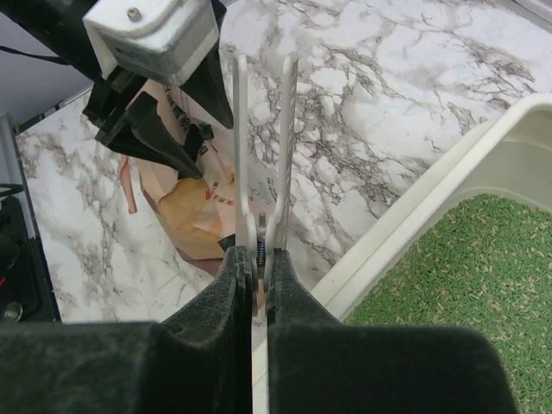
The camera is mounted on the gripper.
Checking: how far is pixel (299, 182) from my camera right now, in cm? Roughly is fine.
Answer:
46 centimetres.
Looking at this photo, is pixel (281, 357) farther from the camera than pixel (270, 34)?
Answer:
No.
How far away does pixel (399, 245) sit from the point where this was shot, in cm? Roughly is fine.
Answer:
25 centimetres.
